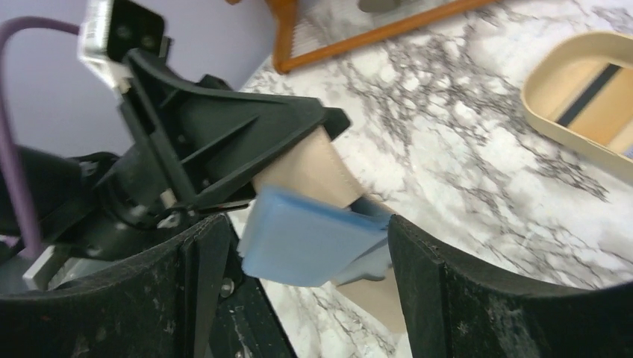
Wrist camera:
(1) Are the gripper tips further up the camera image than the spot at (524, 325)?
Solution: yes
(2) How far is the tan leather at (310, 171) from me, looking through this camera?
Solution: approximately 0.164 meters
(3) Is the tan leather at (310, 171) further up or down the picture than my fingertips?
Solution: up
